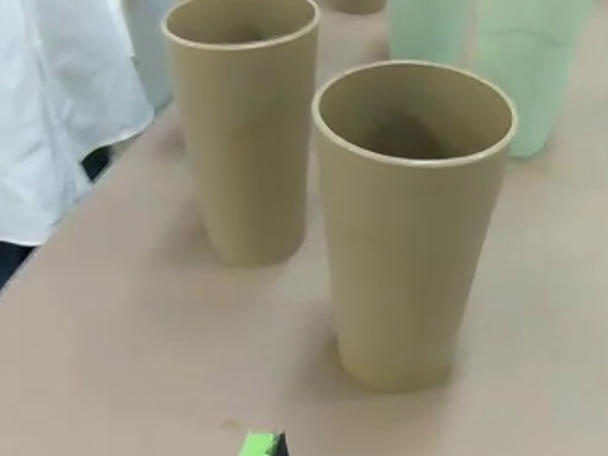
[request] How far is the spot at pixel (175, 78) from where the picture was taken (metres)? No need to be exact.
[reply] 0.36
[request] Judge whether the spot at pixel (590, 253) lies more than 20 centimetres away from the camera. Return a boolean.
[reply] True
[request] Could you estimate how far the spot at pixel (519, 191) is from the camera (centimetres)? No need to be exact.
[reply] 49
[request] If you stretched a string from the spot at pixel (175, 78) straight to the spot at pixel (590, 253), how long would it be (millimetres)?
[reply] 298
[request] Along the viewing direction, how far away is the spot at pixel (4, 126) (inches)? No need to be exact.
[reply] 22
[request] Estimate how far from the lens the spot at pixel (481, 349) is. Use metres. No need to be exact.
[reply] 0.38
